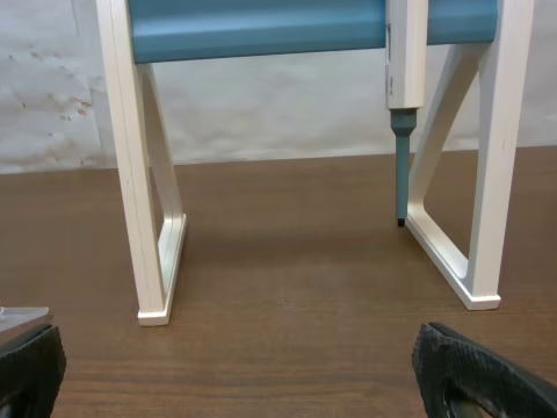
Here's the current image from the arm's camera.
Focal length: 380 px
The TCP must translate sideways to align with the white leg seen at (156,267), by 0.07 m to the left.
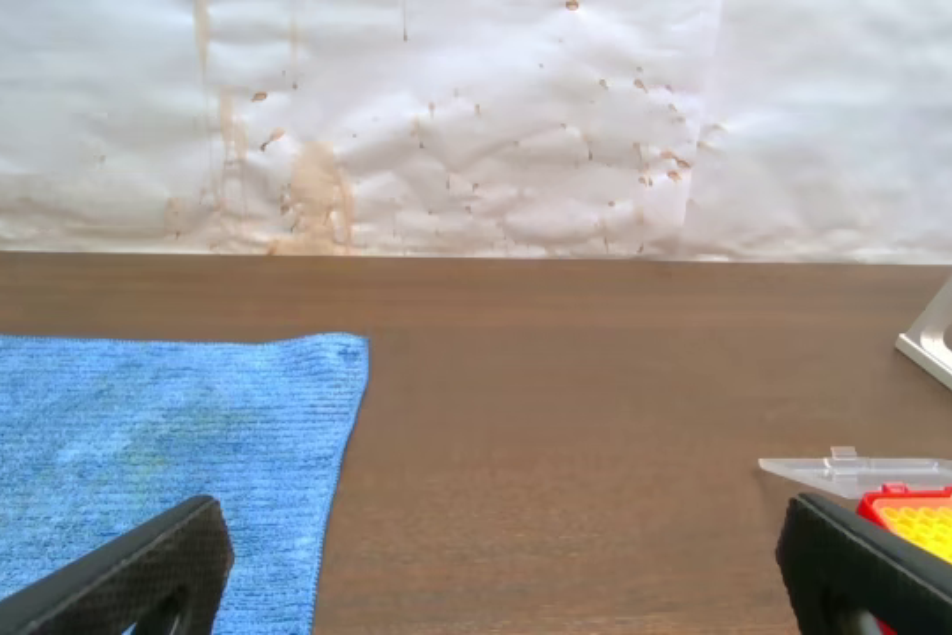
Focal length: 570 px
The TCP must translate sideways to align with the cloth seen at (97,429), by 0.26 m to the left.
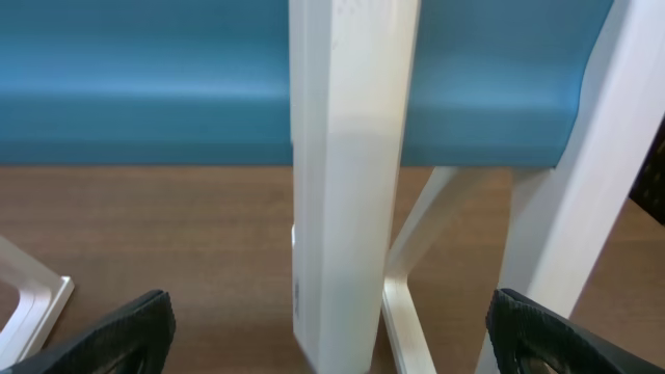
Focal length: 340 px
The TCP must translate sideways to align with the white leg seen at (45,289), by 0.22 m to the left.
